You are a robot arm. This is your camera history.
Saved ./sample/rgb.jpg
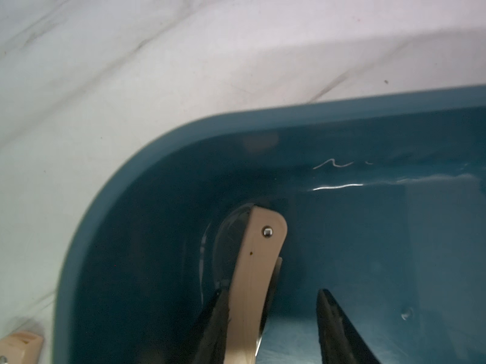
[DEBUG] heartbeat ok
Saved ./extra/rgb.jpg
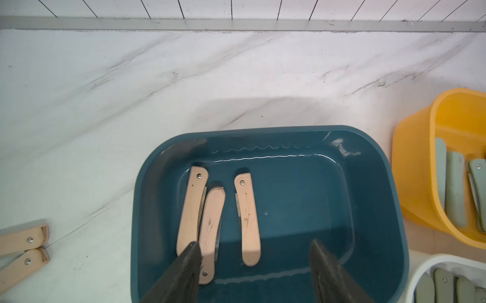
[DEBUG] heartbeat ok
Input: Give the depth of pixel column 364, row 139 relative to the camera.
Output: 6.9 inches
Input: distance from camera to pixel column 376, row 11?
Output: 11.5 inches
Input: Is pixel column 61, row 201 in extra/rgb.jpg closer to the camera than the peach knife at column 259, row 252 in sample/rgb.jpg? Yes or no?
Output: no
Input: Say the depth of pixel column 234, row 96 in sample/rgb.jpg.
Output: 4.8 inches
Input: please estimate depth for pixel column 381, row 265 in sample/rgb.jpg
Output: 3.9 inches
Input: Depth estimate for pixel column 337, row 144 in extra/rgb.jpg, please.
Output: 8.0 inches
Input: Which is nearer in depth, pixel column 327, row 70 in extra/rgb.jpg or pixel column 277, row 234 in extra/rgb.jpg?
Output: pixel column 277, row 234 in extra/rgb.jpg
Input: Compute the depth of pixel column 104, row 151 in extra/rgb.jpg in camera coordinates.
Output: 8.2 inches
